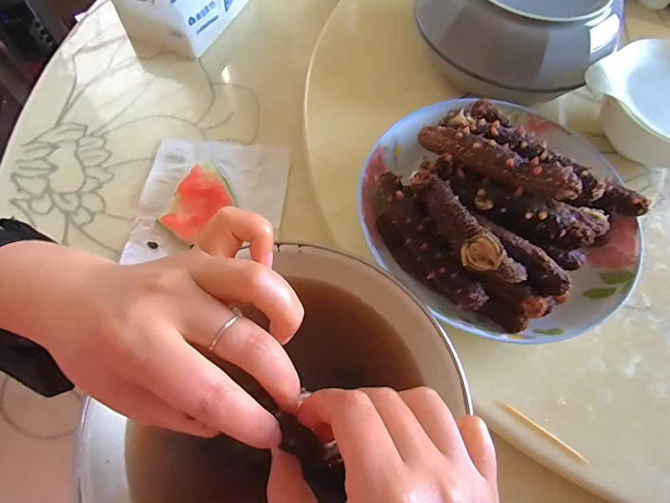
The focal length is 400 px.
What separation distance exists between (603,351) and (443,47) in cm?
27.0

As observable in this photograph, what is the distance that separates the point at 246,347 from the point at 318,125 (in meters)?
0.260

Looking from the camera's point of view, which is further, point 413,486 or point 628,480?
point 628,480

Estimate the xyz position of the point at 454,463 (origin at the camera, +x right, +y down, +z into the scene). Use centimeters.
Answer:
(4.9, 8.7, 16.4)

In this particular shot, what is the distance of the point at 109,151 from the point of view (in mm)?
382

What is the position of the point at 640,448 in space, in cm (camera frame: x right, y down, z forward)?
(19.6, 12.7, 25.6)

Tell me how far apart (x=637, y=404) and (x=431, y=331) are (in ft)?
0.512

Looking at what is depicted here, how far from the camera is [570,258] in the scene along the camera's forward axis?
260 mm

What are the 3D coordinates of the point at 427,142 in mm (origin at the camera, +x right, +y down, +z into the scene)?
(65, -76, 280)

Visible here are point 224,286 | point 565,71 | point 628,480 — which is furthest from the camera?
point 565,71

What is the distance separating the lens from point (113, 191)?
1.196 feet

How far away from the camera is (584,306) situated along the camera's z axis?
0.875ft

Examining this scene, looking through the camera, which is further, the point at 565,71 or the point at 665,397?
the point at 565,71

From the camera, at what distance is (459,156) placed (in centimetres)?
26.7

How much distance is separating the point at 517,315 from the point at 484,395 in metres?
0.061

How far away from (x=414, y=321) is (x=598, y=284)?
13.9cm

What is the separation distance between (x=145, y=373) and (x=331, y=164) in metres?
0.244

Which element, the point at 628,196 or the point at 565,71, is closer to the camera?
the point at 628,196

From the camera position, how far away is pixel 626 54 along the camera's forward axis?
0.323m

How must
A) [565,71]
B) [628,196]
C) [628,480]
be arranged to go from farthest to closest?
[565,71] > [628,196] > [628,480]

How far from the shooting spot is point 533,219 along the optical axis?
0.250 meters

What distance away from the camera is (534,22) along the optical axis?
0.313m

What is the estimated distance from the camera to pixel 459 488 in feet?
0.510
